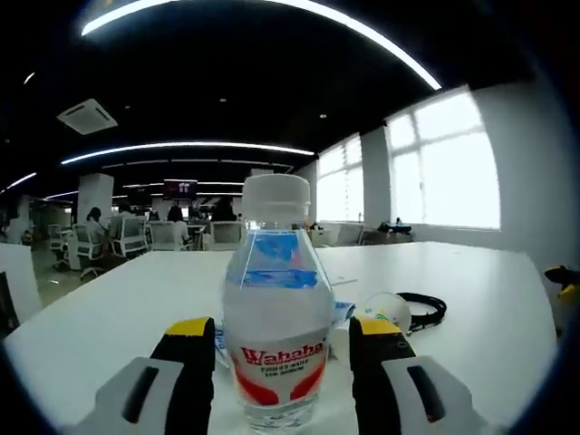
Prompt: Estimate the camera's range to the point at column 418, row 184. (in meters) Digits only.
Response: 2.460

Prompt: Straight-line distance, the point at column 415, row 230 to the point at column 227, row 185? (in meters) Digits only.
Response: 4.892

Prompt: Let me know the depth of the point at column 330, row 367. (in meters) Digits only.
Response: 0.172

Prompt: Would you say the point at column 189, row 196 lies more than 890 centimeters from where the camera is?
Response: no

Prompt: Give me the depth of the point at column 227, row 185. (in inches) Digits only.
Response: 211.0

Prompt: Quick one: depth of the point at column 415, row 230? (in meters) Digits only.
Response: 2.492

